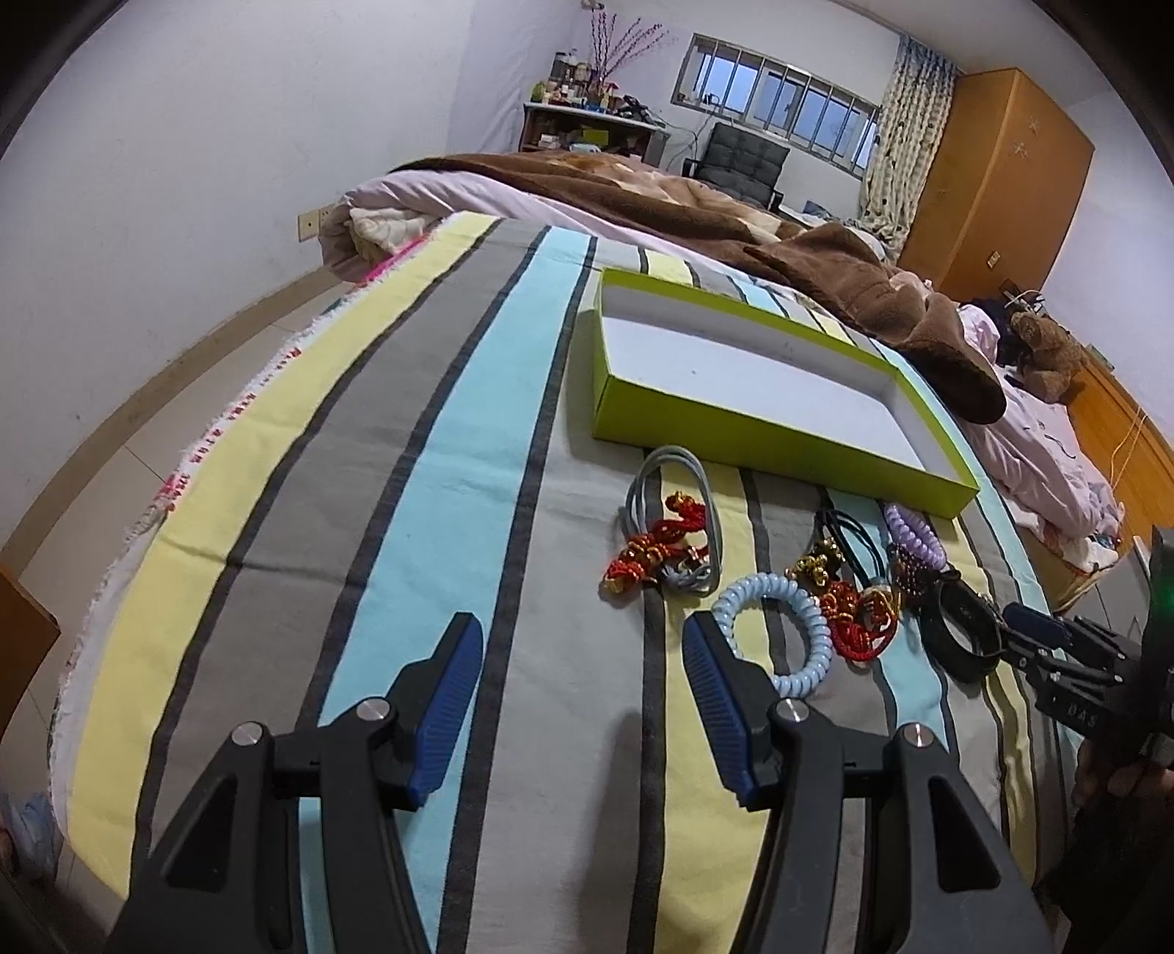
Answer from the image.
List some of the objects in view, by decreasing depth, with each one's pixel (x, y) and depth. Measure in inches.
1. dark wooden desk: [645, 141]; 72.6 in
2. black office chair: [743, 164]; 72.2 in
3. brown blanket: [828, 263]; 26.2 in
4. green box: [722, 379]; 10.7 in
5. black hair tie: [834, 522]; 8.0 in
6. purple coil hair tie: [908, 528]; 7.8 in
7. red cord bracelet: [861, 626]; 6.4 in
8. light blue coil bracelet: [734, 599]; 6.3 in

